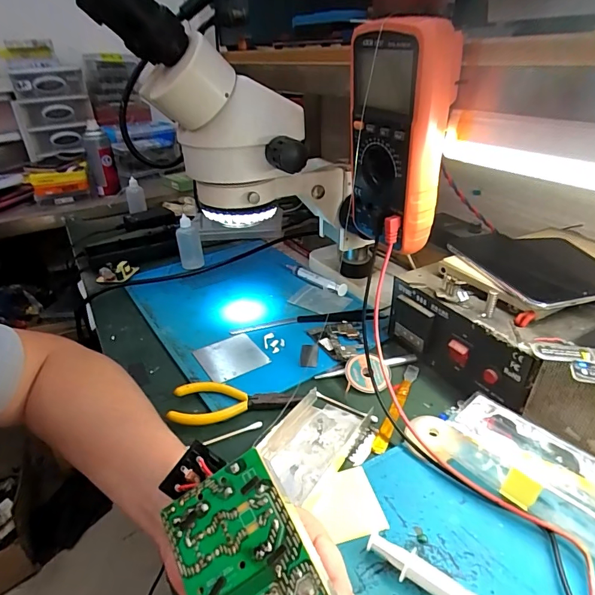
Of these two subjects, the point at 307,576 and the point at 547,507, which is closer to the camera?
the point at 307,576

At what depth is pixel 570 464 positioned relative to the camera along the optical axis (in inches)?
11.54

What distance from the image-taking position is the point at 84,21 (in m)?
0.987

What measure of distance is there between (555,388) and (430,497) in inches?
5.09

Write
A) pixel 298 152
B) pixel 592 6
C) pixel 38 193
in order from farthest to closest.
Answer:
1. pixel 38 193
2. pixel 298 152
3. pixel 592 6

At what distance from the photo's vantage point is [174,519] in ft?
0.654

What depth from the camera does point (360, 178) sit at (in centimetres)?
39.7

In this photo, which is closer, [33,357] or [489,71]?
[489,71]

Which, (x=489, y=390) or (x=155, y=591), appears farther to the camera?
(x=155, y=591)

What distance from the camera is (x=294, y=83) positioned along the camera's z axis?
542 millimetres

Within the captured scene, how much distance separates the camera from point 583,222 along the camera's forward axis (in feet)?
1.790

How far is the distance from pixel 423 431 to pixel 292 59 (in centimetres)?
44.9

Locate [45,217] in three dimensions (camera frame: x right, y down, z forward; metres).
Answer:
(-0.513, -0.162, 0.841)

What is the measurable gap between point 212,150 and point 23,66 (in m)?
0.816

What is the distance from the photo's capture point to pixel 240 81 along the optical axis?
367 millimetres

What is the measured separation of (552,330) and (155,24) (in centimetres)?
41.6

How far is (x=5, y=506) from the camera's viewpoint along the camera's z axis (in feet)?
3.257

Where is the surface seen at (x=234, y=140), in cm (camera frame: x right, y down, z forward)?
(-5.9, -14.7, 38.7)

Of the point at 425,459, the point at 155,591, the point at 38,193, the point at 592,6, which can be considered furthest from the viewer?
the point at 155,591

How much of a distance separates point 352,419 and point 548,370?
0.165 metres

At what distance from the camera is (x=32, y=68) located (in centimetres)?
91.5

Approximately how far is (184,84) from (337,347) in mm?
297

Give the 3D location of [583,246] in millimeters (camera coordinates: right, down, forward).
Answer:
(308, -55, 446)
